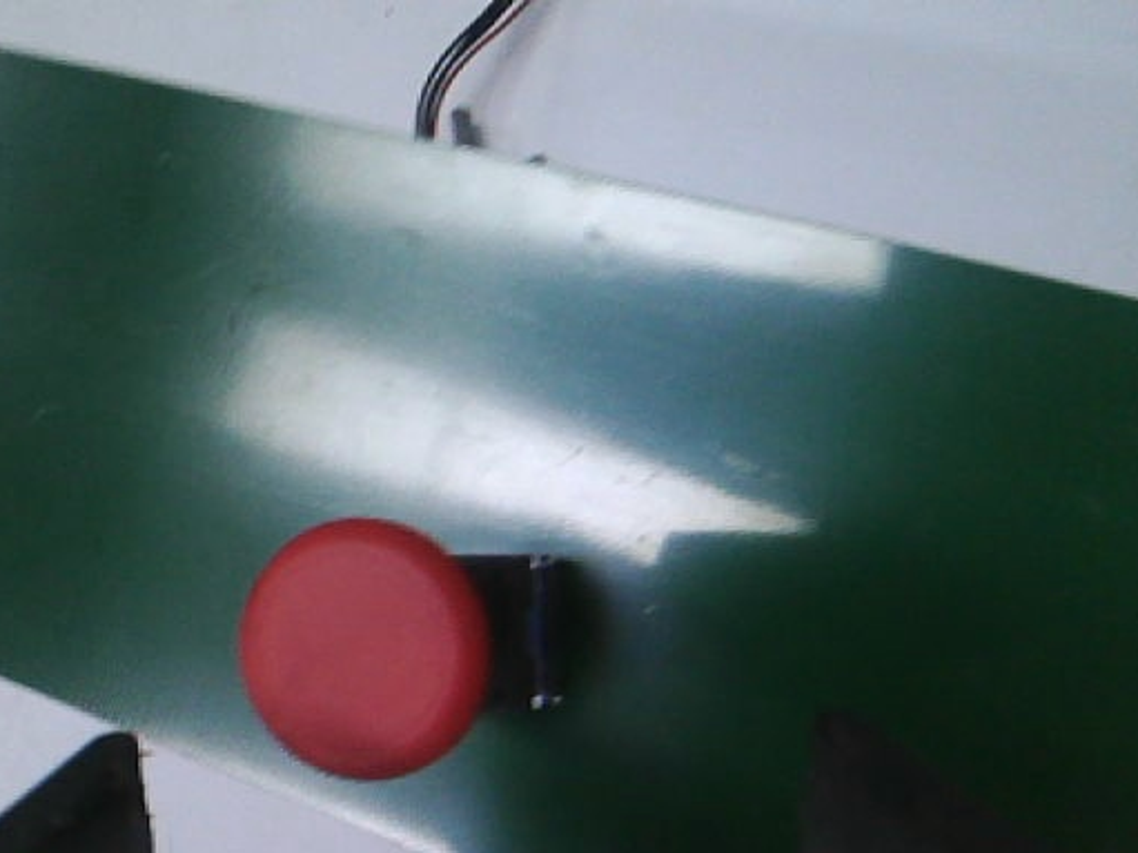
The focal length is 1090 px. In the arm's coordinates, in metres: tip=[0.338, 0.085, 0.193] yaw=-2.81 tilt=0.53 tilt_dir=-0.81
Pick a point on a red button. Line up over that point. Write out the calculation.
Red button: pixel (366, 644)
Spot straight below the gripper: (624, 729)
Error right in the picture ≈ -0.020 m
Error up in the picture ≈ 0.018 m
Picture right, in the arm's axes = (cos(yaw), sin(yaw)) = (cos(-2.81), sin(-2.81)) = (-0.946, -0.326)
Picture up, in the arm's axes = (-sin(yaw), cos(yaw)) = (0.326, -0.946)
Move = error right × picture right + error up × picture up = -0.020 × (-0.946, -0.326) + 0.018 × (0.326, -0.946) = (0.025, -0.011) m
Goal = tip + move = (0.338, 0.085) + (0.025, -0.011) = (0.363, 0.074) m
Length of the move = √(0.025² + (-0.011)²) = 0.027 m
Lined up before the move (within 0.02 m)? 0.027 ≥ 0.02, so no
